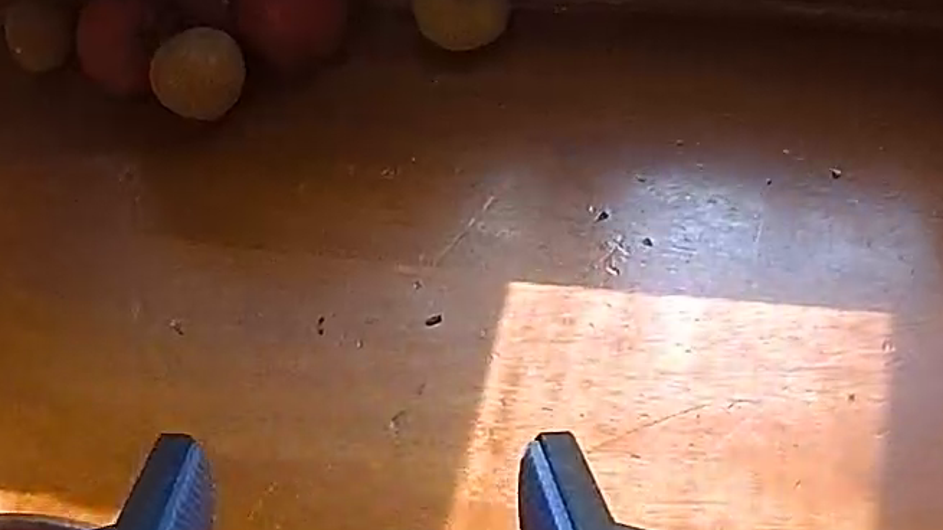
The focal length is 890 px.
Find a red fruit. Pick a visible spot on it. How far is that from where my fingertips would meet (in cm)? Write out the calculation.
Where the fingertips would meet: pixel (377, 471), depth ≈ 12.9 cm
Red fruit: pixel (292, 5), depth ≈ 22.9 cm
Forward = object depth - fingertip depth = 22.9 - 12.9 = 10.0 cm
Right of the fingertips ≈ -2.2 cm
Down from the fingertips ≈ -9.5 cm
Total distance = √(forward² + right² + down²) = √(10.0² + (-2.2)² + (-9.5)²) = 14.0 cm
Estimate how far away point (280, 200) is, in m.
0.23
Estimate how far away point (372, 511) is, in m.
0.18
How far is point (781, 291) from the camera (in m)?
0.18
